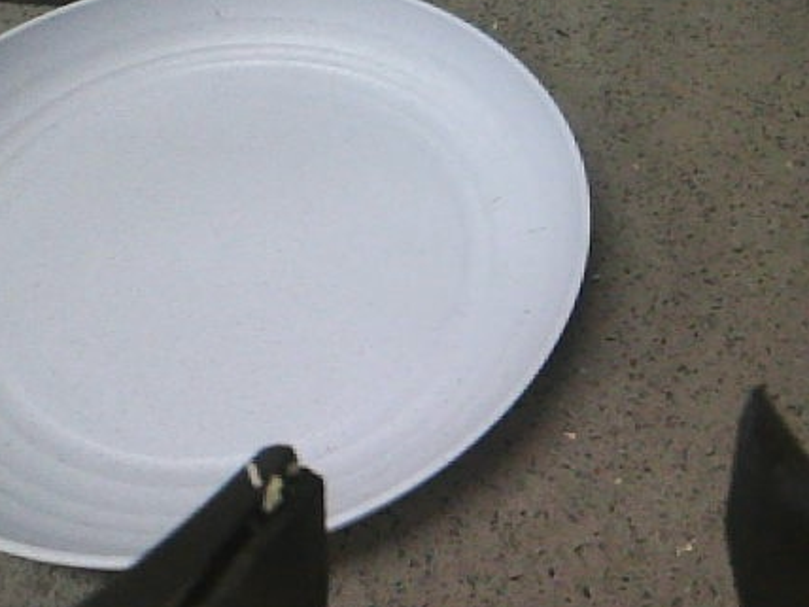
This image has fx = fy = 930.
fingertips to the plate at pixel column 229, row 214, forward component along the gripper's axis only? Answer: 20 centimetres
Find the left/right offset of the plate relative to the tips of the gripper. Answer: 10 centimetres left
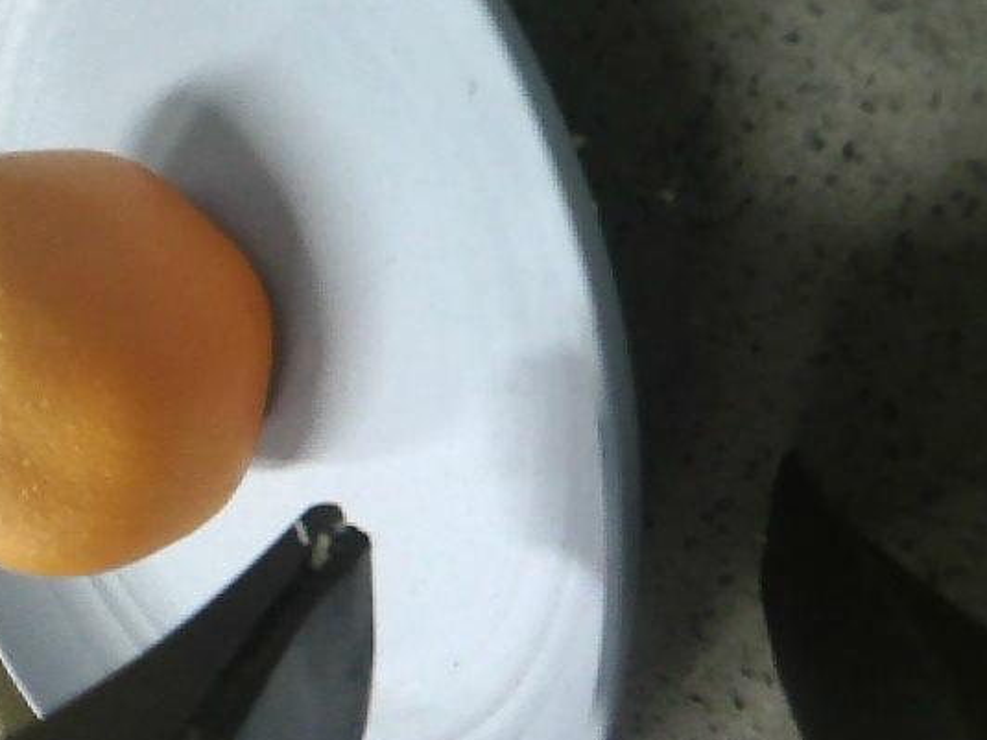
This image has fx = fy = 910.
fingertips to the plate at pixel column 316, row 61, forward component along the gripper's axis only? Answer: 6 centimetres
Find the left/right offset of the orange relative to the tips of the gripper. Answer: 7 centimetres left
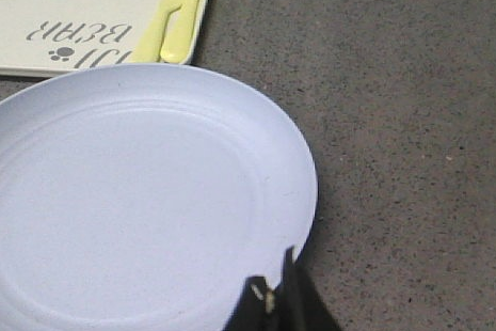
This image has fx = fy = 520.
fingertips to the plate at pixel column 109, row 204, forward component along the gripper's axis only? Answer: 20 centimetres
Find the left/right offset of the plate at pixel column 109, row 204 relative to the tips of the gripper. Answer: 10 centimetres left
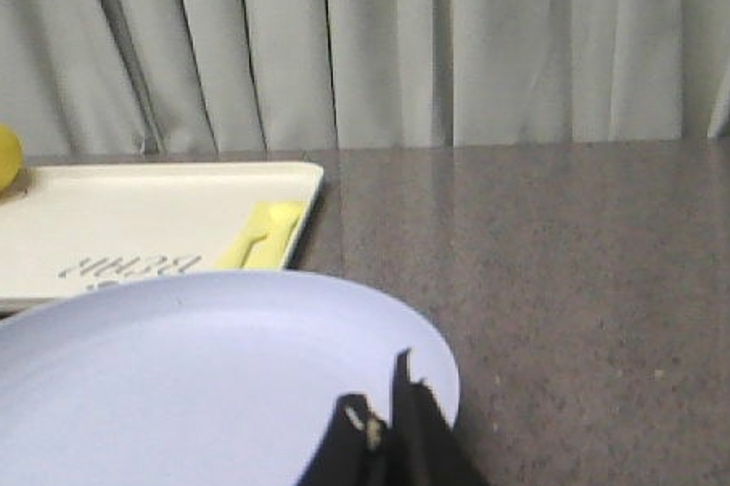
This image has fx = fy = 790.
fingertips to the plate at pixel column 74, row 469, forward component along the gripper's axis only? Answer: 16 centimetres
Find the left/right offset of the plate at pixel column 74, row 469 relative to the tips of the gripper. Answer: 12 centimetres left
